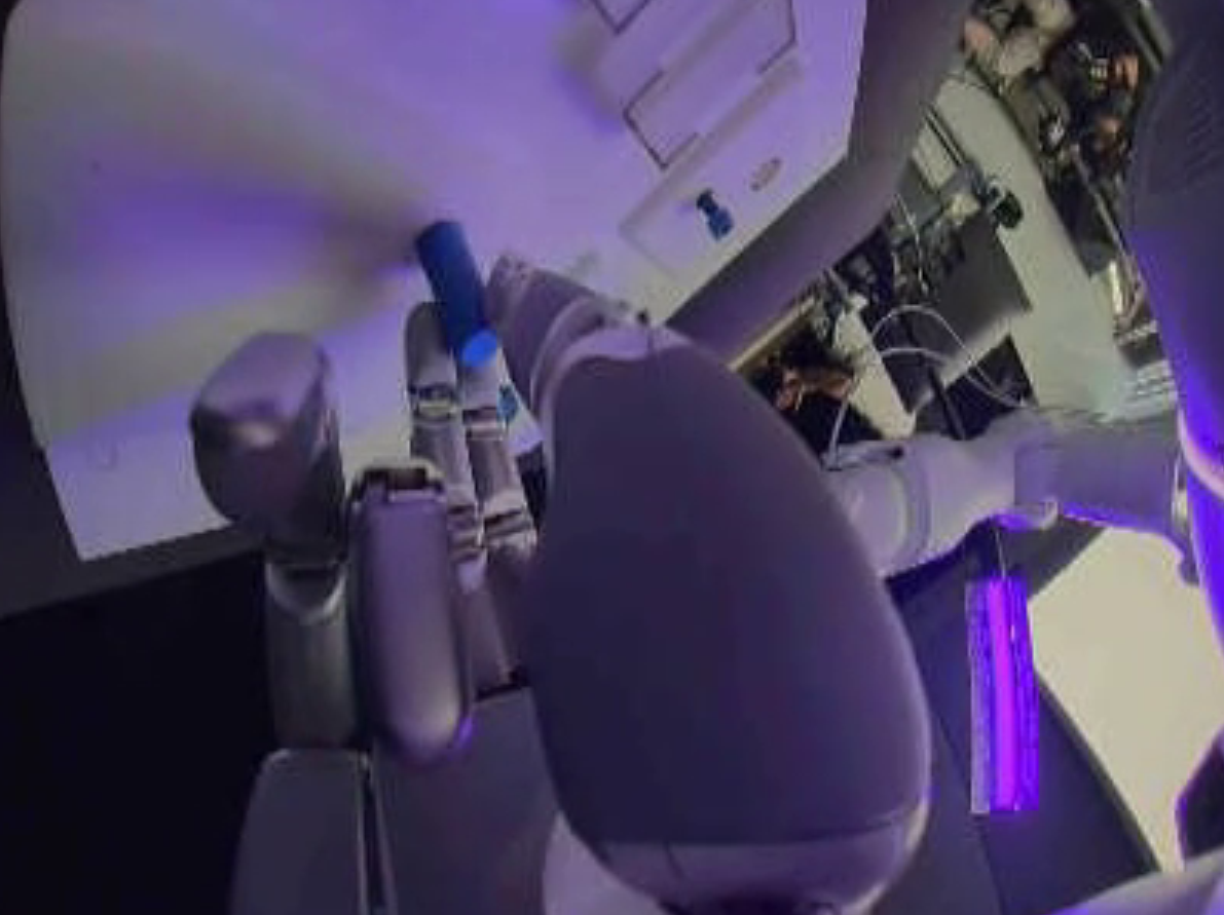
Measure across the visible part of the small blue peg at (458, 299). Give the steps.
Actual size ≈ 4.2 cm
Opposite edges: (434, 222), (480, 366)
Apparent size = √((480 - 434)² + (366 - 222)²) = 151 px
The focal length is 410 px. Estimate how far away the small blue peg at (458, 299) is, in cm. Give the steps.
Depth = focal length · actual size / apparent size = 410 · 4.2 / 151 = 11.4 cm
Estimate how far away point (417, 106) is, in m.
0.092
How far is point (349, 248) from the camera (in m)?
0.114
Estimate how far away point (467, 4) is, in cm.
7.7
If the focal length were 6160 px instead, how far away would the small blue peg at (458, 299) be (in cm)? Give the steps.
Depth = focal length · actual size / apparent size = 6160 · 4.2 / 151 = 171.3 cm
